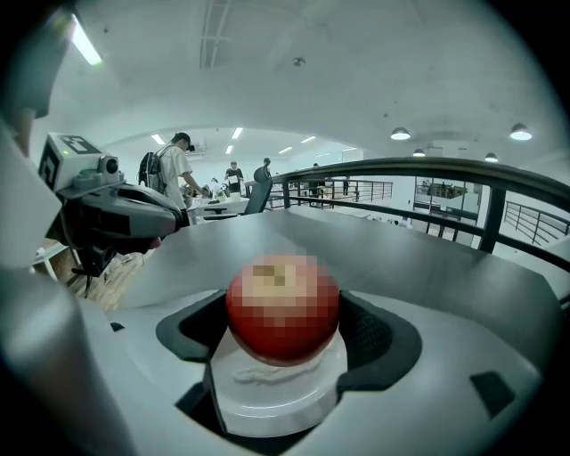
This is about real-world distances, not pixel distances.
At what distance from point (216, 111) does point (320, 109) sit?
2.470 metres

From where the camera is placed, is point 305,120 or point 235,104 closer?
point 235,104

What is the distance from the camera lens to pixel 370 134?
148.62 inches

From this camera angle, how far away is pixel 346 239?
0.402 meters

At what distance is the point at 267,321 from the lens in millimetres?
70

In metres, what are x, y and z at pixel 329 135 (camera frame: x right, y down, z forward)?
(1.292, -2.531, 3.300)

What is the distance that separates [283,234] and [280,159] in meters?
6.832

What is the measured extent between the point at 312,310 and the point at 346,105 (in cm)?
478.9

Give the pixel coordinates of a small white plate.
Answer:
(276, 396)

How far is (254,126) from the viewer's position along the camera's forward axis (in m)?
2.424

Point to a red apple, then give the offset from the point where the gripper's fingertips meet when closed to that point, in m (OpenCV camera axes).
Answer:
(283,305), offset (0.007, -0.004, -0.033)

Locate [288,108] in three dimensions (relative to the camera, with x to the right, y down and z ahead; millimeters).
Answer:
(86, -2656, 2491)

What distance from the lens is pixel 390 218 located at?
6.441 m

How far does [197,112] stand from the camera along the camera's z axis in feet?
5.921

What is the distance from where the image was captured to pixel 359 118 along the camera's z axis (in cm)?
326.8

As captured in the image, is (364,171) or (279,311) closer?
(279,311)

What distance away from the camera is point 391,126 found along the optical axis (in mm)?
3311

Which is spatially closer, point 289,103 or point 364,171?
point 364,171
